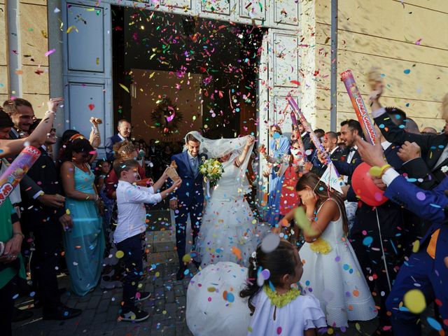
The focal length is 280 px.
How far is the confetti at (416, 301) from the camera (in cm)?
190.4
